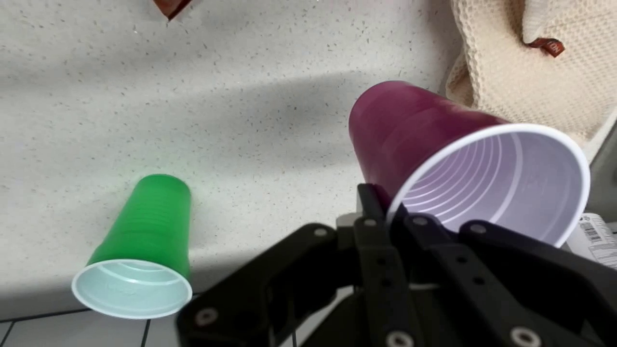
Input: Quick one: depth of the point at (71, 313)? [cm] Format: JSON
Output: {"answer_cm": 53.2}
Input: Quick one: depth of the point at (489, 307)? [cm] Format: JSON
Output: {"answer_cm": 7.7}
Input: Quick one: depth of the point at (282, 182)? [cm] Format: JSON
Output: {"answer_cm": 40.0}
